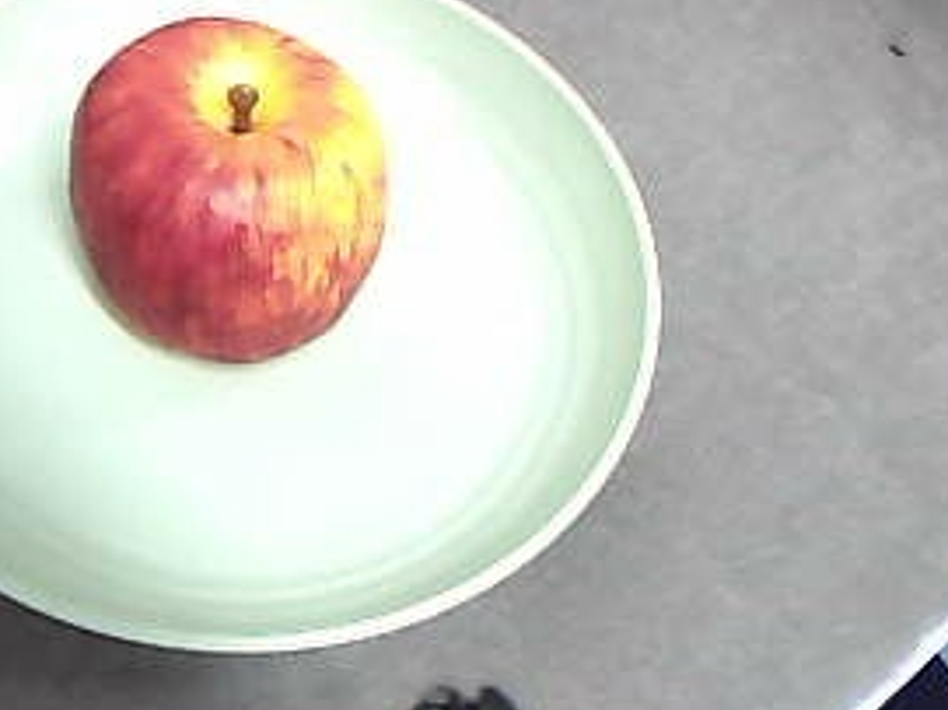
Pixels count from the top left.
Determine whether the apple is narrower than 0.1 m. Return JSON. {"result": true}
